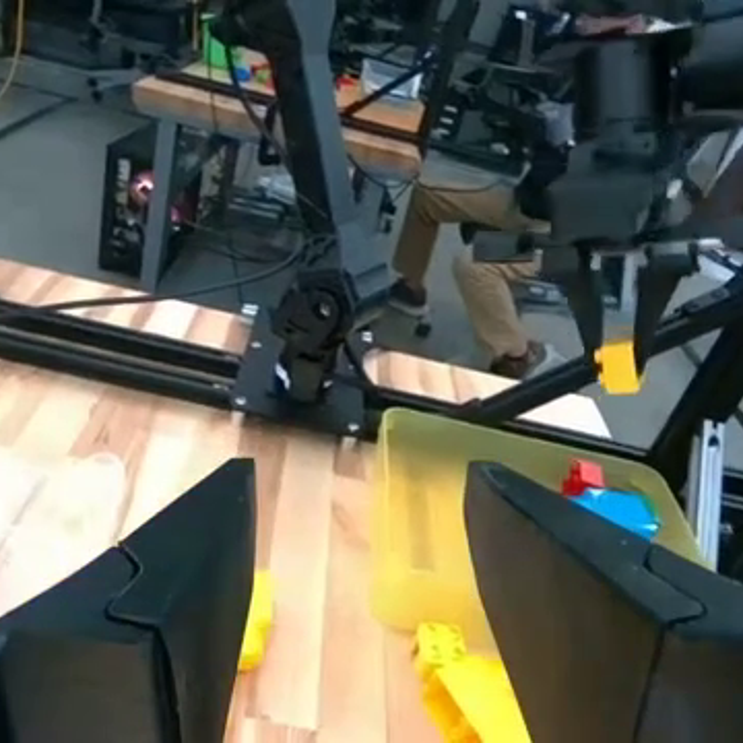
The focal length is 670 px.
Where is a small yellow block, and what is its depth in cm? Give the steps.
Pixel: (618, 368)
Endpoints: (612, 341), (622, 394)
Span in pixels = √((622 - 612)² + (394 - 341)²) = 54 px
Physical span ≈ 3.5 cm
Distance from the camera = focal length · physical span / span in pixels = 670 · 3.5 / 54 = 43.4 cm
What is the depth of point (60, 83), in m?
4.18
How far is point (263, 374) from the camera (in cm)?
65.5
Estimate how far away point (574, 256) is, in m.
0.43
